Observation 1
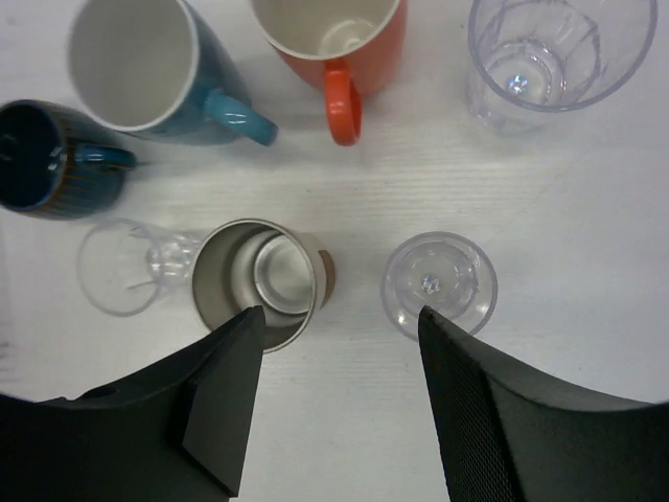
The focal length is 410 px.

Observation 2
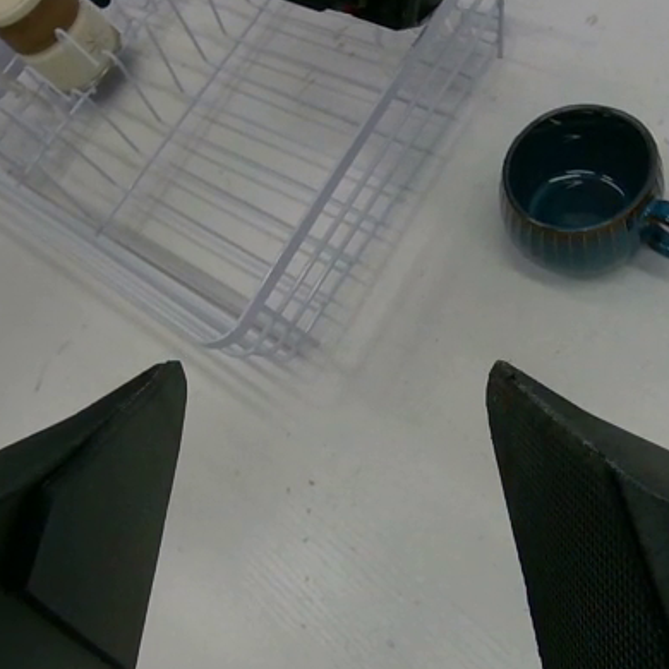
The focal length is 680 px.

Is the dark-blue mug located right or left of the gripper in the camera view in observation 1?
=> left
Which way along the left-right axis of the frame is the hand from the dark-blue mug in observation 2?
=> left
